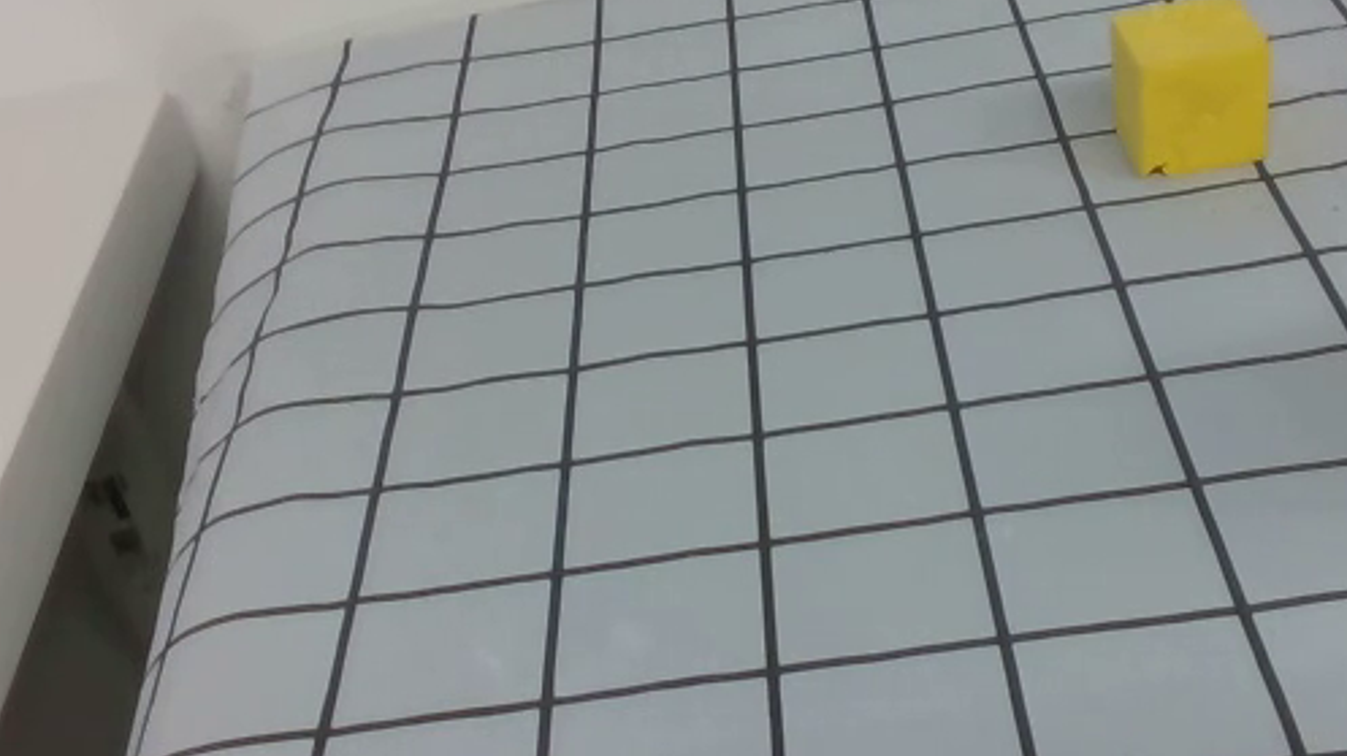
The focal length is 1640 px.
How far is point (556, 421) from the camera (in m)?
0.414
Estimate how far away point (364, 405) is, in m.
0.431
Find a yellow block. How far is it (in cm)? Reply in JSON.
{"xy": [1188, 58], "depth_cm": 43.9}
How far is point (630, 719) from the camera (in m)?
0.333
